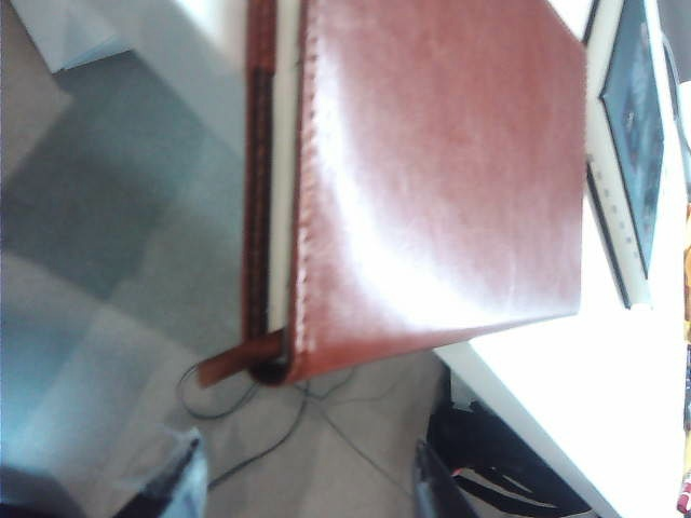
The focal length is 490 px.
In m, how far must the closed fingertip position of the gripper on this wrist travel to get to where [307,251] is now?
0.04

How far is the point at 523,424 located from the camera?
0.946 feet

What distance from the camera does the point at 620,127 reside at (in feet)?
1.10

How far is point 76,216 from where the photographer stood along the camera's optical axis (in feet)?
2.46

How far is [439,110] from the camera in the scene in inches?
5.77

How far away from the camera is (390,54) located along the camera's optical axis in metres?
0.13

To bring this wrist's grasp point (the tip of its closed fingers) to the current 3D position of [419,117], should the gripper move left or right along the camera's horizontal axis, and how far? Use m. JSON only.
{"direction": "right", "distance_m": 0.027}

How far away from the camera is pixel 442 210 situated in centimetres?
14.9

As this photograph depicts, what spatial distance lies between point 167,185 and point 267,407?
49.8 centimetres

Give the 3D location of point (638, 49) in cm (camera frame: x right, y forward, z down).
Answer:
(22.2, 38.4, -16.5)

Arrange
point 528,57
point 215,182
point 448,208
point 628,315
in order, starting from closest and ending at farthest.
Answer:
point 448,208
point 528,57
point 628,315
point 215,182

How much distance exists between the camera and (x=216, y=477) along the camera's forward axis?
0.94m

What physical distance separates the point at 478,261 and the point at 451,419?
4.528 ft

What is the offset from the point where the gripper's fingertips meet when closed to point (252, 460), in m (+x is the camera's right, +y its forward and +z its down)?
(-0.201, 0.912, 0.372)

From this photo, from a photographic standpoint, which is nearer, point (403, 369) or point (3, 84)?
point (3, 84)

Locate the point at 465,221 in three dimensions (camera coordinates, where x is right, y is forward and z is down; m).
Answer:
(0.036, 0.161, -0.013)

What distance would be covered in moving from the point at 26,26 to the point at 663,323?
0.99 meters

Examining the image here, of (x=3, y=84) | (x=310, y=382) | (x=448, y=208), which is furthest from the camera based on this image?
(x=310, y=382)

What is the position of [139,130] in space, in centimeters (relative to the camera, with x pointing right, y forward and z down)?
(-35.9, 82.2, -21.8)

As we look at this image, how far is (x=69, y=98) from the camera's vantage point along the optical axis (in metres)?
0.75

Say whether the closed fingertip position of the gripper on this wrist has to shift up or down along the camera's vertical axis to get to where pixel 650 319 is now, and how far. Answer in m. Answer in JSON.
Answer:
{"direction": "down", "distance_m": 0.032}

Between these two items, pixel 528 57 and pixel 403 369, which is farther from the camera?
pixel 403 369

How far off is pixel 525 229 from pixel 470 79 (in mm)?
69

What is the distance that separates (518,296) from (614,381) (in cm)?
30.1

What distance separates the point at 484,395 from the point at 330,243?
0.606ft

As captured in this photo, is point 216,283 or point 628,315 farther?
point 216,283

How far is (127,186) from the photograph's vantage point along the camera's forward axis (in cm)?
80.7
